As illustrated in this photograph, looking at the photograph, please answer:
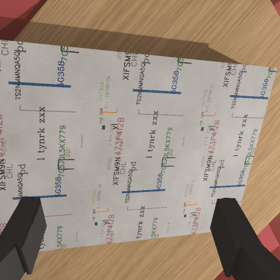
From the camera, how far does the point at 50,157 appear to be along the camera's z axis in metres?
0.181

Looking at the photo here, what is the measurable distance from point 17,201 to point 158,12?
0.174m

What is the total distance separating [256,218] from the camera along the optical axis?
1.045 ft

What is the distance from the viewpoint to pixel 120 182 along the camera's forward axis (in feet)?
0.675

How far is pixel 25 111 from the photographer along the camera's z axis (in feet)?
0.542

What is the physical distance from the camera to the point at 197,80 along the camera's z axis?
0.200 m

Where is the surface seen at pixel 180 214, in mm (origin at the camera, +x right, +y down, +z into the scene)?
(35, 66, 237)

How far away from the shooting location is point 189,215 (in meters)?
0.241

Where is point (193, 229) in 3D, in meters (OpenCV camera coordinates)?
(0.048, 0.081, 0.248)

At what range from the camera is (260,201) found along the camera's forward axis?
311mm

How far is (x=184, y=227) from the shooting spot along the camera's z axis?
243mm

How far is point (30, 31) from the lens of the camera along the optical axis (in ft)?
0.585

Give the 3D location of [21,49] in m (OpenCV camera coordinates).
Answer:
(-0.070, -0.054, 0.153)
